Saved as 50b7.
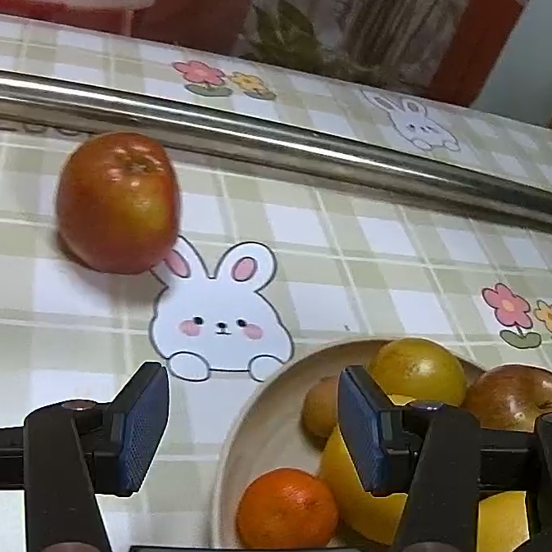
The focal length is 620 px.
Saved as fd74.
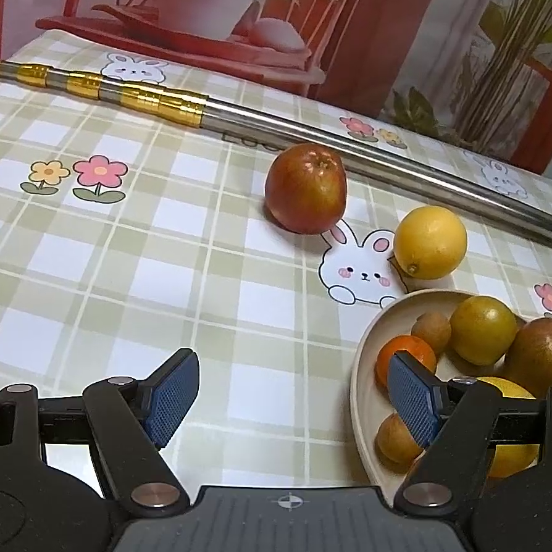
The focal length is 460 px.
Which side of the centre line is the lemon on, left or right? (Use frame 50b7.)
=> Right.
